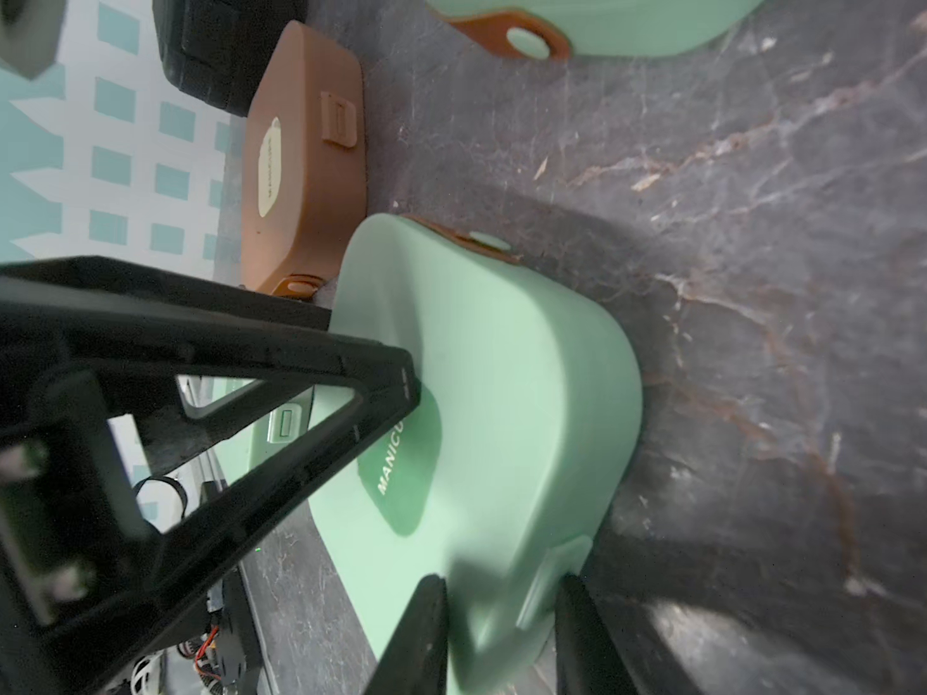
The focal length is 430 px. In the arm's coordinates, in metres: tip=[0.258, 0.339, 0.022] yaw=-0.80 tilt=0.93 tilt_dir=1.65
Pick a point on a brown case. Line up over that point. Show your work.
Brown case: pixel (309, 164)
Spot straight below the gripper: (508, 613)
Error right in the image ≈ -0.114 m
Error up in the image ≈ 0.138 m
Image right, in the arm's axes = (cos(yaw), sin(yaw)) = (cos(-0.80), sin(-0.80)) = (0.697, -0.717)
Image up, in the arm's axes = (-sin(yaw), cos(yaw)) = (0.717, 0.697)
Move = error right · image right + error up · image up = -0.114 · (0.697, -0.717) + 0.138 · (0.717, 0.697) = (0.019, 0.178) m
New position = tip + move = (0.258, 0.339) + (0.019, 0.178) = (0.277, 0.517) m
Distance to move = √(0.019² + 0.178²) = 0.179 m
Lined up to begin with (within 0.02 m)? 0.179 ≥ 0.02, so no
